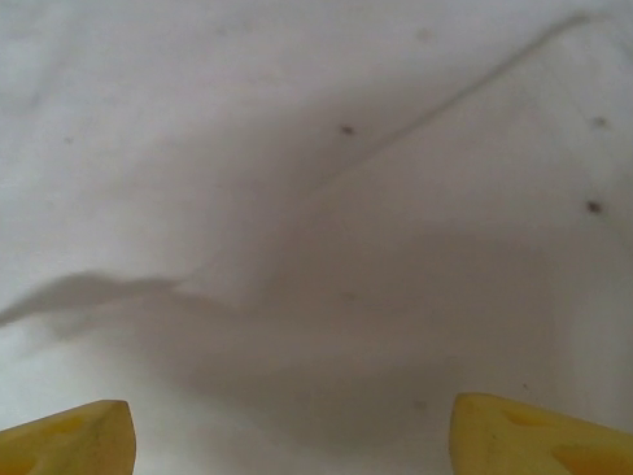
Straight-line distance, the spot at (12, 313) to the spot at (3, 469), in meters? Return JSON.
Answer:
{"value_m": 0.090}
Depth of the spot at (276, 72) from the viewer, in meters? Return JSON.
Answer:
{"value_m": 0.132}
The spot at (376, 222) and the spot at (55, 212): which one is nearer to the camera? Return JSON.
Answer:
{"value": "spot at (376, 222)"}
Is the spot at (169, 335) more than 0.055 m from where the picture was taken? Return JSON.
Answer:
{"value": true}
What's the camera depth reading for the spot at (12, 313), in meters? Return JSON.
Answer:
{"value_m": 0.144}
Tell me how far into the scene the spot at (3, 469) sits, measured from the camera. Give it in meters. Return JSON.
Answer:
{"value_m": 0.068}
